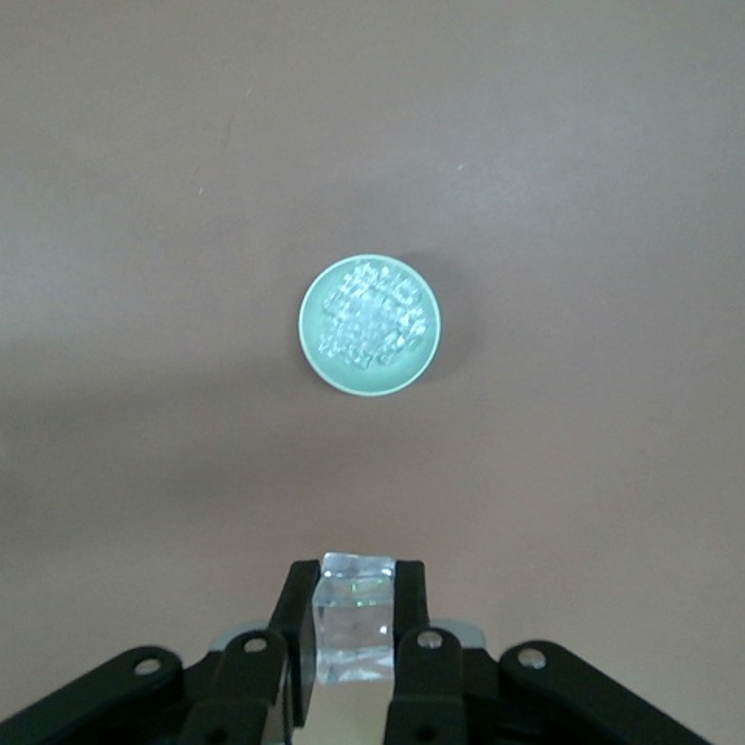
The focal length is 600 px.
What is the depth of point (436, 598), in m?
0.68
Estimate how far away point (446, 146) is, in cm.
58.7
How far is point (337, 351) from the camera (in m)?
0.60
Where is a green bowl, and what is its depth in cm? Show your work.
Location: (377, 379)
Opposite edges: (298, 325), (440, 325)
Size in the image = 440 - 298 = 142 px
Physical size ≈ 13.8 cm
Depth = focal length × physical size / size in the image = 600 × 13.8 / 142 = 58.3 cm
